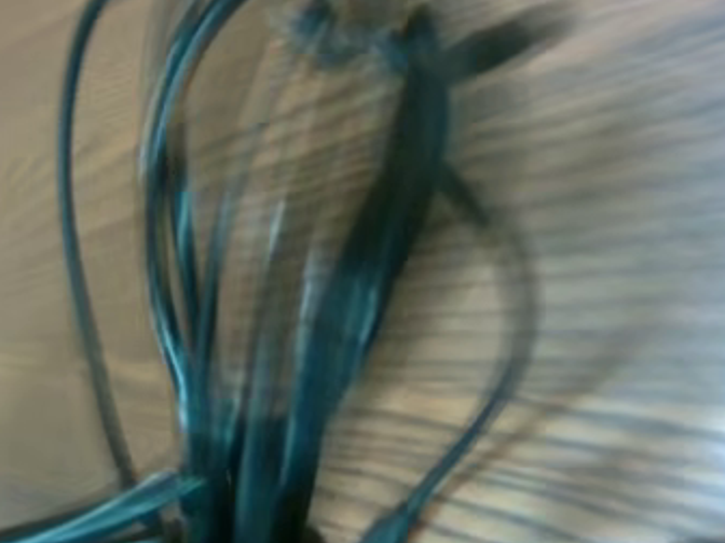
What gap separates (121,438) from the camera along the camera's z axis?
0.313m

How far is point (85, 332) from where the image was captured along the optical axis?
0.346 m

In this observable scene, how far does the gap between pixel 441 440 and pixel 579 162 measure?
9.7 centimetres

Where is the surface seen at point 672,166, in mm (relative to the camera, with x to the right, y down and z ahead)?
(86, -29, 212)

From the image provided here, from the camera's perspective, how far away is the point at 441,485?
22.7cm

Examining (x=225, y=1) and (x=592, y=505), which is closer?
(x=592, y=505)

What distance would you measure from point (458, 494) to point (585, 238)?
8.8 cm

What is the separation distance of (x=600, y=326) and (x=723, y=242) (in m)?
0.038

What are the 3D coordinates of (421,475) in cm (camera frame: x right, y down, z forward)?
(1.9, 6.7, 23.1)

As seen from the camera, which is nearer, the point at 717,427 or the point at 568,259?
the point at 717,427

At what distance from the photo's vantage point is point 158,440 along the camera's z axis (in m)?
0.300

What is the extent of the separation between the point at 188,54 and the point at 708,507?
288 millimetres

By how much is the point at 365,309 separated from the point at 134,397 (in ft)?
0.425

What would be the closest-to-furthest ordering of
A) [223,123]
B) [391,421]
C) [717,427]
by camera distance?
[717,427] → [391,421] → [223,123]

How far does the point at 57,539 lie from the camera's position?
32.4 centimetres

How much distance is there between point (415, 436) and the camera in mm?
236

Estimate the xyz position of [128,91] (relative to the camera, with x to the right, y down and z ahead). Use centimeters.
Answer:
(-12.6, -9.7, 36.7)

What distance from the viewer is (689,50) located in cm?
21.7

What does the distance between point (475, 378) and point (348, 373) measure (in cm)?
4.9

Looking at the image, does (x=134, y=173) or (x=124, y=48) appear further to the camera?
(x=124, y=48)

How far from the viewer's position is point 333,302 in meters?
0.266

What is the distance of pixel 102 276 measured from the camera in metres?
0.347

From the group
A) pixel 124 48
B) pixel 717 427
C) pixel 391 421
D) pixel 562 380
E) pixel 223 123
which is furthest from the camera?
pixel 124 48
